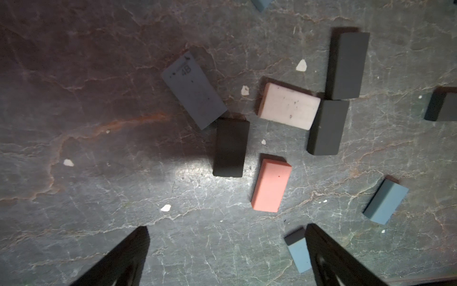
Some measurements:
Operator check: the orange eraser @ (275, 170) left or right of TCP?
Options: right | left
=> right
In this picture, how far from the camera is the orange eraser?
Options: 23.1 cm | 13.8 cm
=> 13.8 cm
